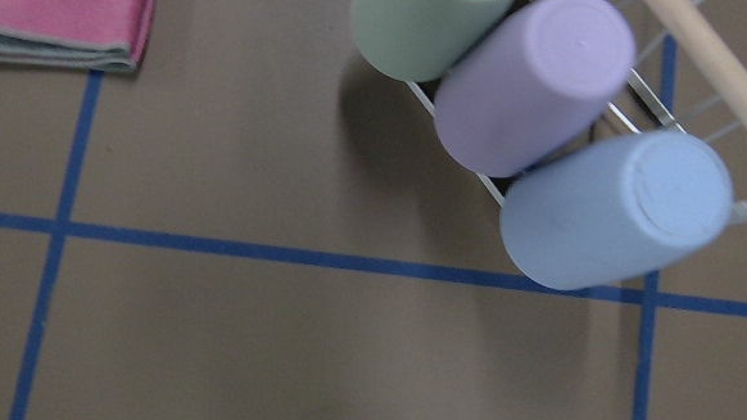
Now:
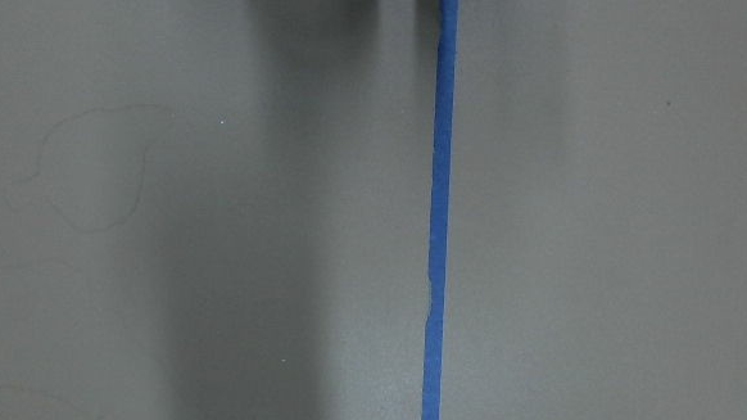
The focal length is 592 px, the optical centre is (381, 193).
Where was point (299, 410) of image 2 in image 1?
out of view
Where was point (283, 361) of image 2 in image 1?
out of view
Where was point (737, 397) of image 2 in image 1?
out of view
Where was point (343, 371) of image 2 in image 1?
out of view
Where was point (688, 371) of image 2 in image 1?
out of view
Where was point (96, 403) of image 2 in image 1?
out of view
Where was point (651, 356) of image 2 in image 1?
out of view
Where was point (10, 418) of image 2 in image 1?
out of view
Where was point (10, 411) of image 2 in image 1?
out of view
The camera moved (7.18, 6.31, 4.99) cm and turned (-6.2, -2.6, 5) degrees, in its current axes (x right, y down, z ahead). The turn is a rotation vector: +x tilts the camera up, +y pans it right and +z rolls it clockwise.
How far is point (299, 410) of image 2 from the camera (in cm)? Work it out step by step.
Same point in image 1: out of view, so can't triangulate
Depth ≈ 34.4 cm
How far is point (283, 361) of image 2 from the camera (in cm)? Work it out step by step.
Same point in image 1: out of view, so can't triangulate
Depth ≈ 34.3 cm
